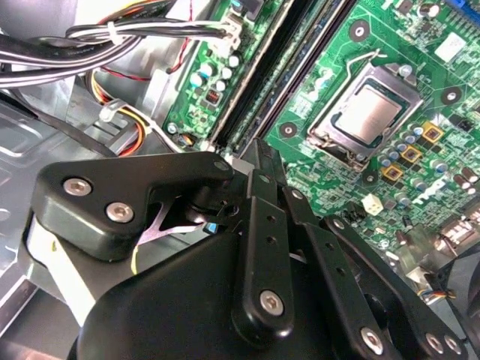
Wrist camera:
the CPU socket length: 6.6 cm.
